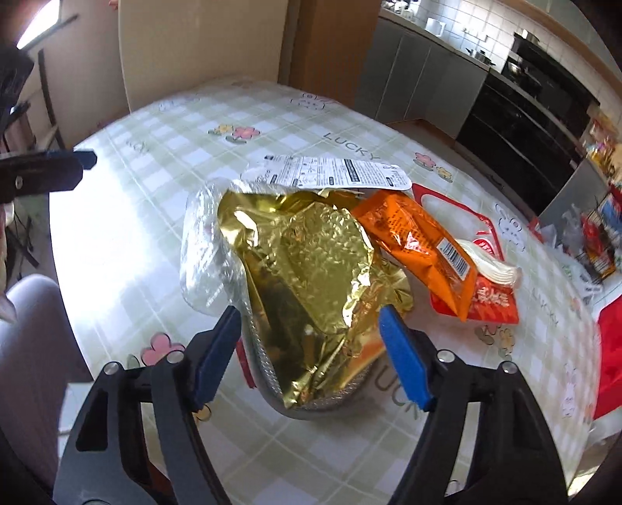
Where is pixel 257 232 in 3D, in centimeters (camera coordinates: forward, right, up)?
(12.8, -2.9, 0.9)

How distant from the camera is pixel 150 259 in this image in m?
0.187

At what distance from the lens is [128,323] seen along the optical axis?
0.492ft

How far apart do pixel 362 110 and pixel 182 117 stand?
1046 millimetres

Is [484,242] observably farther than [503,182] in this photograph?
No

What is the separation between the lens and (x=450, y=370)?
62 millimetres

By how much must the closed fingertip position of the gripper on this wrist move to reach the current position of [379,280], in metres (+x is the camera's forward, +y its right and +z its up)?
(0.013, 0.040, 0.017)

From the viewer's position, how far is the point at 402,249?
0.536ft

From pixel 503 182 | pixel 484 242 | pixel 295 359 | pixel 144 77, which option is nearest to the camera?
pixel 295 359

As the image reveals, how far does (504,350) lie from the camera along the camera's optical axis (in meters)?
0.184

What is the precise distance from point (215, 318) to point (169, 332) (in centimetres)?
4.1

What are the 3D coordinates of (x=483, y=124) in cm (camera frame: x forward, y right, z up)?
(125.6, 127.6, 92.2)

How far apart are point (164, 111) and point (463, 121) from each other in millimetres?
1911

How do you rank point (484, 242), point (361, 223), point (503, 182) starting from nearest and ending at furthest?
point (361, 223) → point (484, 242) → point (503, 182)

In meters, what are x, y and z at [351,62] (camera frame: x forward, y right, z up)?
(0.680, 0.148, 0.689)

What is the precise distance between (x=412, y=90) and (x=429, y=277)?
5.302 feet

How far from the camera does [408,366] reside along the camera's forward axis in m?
0.075

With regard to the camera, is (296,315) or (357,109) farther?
(357,109)

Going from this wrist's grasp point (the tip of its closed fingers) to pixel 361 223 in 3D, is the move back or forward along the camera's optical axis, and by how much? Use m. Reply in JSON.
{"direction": "forward", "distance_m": 0.042}

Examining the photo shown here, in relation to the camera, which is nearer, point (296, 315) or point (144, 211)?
point (296, 315)

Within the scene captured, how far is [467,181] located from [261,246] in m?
0.409

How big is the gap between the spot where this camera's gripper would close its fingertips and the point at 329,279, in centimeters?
2.2

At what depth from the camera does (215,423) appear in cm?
12.4

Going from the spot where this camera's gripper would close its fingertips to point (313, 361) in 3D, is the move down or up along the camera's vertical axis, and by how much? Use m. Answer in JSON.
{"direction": "down", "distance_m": 0.023}

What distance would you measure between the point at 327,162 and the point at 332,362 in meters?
0.215

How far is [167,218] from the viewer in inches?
8.48

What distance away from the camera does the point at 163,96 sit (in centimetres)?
43.7
